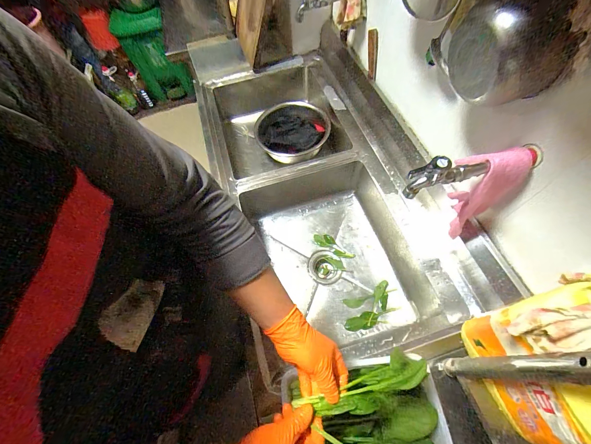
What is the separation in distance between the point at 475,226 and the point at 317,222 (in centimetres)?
48.6

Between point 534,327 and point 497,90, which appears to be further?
point 497,90

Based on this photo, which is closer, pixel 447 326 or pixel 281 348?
pixel 281 348

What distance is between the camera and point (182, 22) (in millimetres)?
1470

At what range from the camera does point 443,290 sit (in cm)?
69.0

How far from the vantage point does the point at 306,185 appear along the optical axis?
1.038 metres

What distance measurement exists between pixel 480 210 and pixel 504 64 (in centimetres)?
27.5

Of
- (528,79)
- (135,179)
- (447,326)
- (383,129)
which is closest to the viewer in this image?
(135,179)

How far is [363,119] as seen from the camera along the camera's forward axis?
3.200ft

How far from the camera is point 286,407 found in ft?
1.391

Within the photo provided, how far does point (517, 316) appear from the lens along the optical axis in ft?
1.197

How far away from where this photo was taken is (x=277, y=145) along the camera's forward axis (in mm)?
1054

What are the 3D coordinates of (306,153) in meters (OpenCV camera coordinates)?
(0.042, -0.260, 1.024)

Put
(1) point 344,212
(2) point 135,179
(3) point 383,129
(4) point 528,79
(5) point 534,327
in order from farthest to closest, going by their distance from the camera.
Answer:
(1) point 344,212 → (3) point 383,129 → (4) point 528,79 → (5) point 534,327 → (2) point 135,179

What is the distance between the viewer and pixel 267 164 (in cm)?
114.8

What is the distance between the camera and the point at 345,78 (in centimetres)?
108.0

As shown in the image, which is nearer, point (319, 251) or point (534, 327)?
point (534, 327)

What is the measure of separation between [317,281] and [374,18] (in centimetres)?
87.3

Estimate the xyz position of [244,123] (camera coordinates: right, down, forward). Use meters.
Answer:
(-0.235, -0.457, 1.252)

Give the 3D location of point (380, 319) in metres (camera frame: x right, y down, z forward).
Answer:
(0.254, 0.292, 0.811)

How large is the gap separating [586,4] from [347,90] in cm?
78.5

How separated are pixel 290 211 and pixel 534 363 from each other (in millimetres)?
779

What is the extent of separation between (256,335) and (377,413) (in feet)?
0.969
